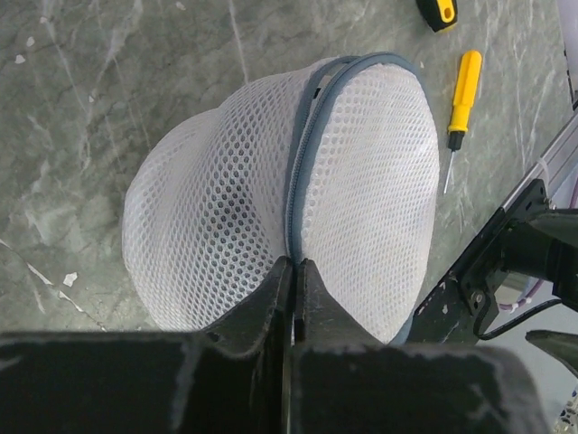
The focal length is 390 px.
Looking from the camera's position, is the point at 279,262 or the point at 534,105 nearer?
the point at 279,262

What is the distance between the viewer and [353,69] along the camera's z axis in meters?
0.15

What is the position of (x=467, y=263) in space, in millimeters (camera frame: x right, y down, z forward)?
(209, 54, 442)

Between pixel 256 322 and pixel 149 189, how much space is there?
152 mm

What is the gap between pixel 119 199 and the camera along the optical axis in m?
0.24

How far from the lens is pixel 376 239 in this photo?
213mm

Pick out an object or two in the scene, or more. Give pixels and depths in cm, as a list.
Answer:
- laundry bag (356, 180): 18.2 cm

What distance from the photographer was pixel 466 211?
1.416 ft

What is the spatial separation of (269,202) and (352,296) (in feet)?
0.26

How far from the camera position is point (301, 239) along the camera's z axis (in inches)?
5.58

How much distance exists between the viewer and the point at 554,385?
64.9 centimetres

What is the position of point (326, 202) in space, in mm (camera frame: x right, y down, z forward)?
(15, -6, 157)

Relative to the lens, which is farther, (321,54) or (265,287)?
(321,54)

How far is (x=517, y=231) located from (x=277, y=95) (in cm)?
41.1

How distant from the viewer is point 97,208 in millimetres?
239

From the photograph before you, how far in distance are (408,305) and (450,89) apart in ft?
0.82

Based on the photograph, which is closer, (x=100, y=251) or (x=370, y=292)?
(x=370, y=292)

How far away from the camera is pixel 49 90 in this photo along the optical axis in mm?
217
